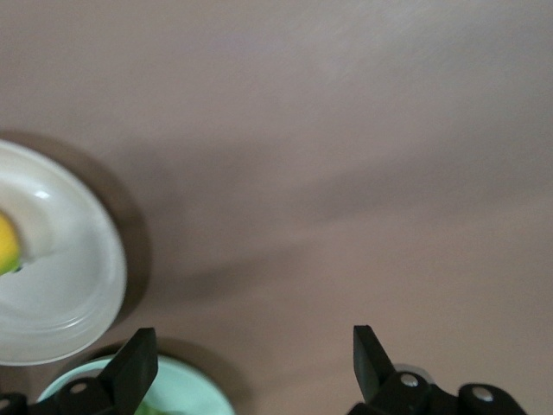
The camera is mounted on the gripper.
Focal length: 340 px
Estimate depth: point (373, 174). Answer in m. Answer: Somewhere near 0.278 meters.
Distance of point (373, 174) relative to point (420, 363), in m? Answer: ~0.206 meters
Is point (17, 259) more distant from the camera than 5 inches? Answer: yes
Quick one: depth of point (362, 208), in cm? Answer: The depth is 28.7 centimeters.
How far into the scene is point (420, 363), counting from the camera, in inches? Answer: About 13.3 inches.
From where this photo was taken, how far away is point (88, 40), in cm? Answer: Estimated at 24.3 centimeters.
